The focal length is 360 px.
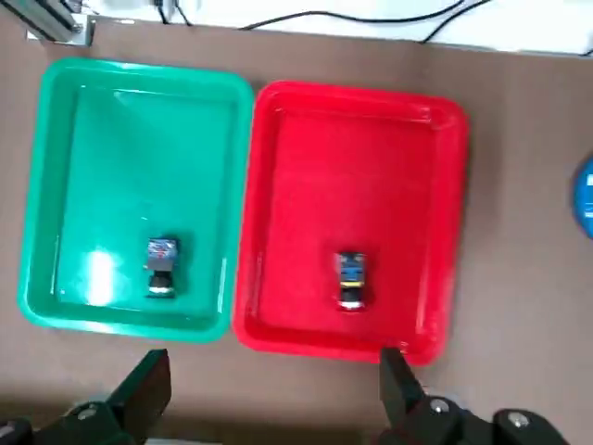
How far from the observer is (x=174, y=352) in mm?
463

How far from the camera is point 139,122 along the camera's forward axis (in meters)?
0.463

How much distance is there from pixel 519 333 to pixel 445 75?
0.353m

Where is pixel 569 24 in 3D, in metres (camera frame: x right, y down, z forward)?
(0.360, -0.265, 0.474)

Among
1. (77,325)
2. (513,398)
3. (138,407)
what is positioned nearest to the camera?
(138,407)

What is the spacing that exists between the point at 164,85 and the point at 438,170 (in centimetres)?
36.5

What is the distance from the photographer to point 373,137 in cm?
46.6

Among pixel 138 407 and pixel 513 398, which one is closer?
pixel 138 407

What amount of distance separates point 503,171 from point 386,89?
0.619 feet

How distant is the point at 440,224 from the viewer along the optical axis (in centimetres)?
44.9

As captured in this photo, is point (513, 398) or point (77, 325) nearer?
point (77, 325)

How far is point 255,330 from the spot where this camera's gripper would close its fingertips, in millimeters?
305

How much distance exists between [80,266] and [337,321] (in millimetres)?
341

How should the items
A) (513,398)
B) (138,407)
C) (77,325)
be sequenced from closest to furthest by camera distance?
(138,407) → (77,325) → (513,398)

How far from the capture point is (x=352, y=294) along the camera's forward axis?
1.421ft

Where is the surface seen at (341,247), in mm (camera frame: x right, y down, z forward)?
(56, 31, 464)

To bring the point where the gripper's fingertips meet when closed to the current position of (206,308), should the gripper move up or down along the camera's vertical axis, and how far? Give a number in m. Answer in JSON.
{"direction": "down", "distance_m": 0.054}

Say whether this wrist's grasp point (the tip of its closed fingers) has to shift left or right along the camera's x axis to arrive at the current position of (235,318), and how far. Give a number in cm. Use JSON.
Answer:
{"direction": "left", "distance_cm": 6.6}

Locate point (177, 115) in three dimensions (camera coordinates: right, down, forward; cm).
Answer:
(-15.6, -14.1, 46.4)

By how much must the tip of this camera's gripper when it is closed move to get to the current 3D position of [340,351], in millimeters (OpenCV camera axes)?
(60, 100, 279)

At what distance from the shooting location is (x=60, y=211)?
0.460 meters

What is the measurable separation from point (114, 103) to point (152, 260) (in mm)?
213

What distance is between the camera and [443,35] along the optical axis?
0.473 meters

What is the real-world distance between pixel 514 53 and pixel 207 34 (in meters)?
0.408

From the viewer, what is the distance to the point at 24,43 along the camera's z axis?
0.464m

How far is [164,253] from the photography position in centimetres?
43.6

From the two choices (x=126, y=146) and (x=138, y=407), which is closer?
(x=138, y=407)
